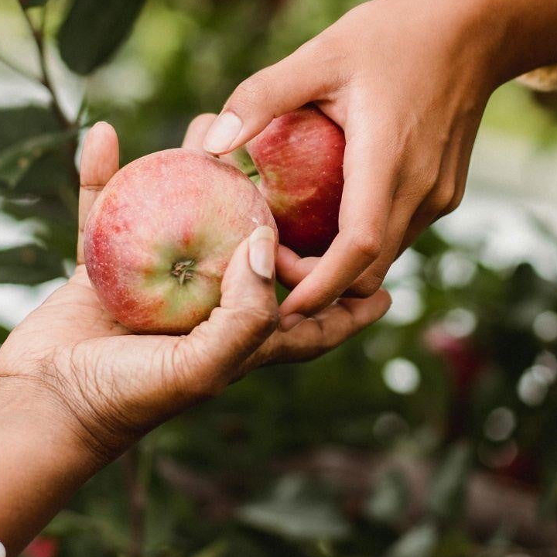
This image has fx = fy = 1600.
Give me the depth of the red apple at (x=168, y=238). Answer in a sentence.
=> Seen from the camera, the red apple at (x=168, y=238) lies at a depth of 57.1 centimetres.
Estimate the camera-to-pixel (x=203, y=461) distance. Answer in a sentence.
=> In camera coordinates, pixel (x=203, y=461) has a depth of 95.9 centimetres.
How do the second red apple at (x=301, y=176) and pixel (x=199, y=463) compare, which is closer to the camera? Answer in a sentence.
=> Of the second red apple at (x=301, y=176) and pixel (x=199, y=463), the one in front from the camera's view is the second red apple at (x=301, y=176).
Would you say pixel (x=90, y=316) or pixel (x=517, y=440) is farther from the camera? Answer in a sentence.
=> Of the two, pixel (x=90, y=316) and pixel (x=517, y=440), the farther is pixel (x=517, y=440).
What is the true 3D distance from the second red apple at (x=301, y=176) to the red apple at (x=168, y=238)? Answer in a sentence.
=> The actual distance between the second red apple at (x=301, y=176) and the red apple at (x=168, y=238) is close to 5.9 centimetres.
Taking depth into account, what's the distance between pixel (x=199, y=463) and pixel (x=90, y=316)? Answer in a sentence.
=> Taking depth into account, pixel (x=199, y=463) and pixel (x=90, y=316) are 38.8 centimetres apart.
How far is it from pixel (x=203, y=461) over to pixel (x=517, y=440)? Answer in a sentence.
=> In the real scene, pixel (x=203, y=461) and pixel (x=517, y=440) are separated by 20.8 centimetres, point to point.
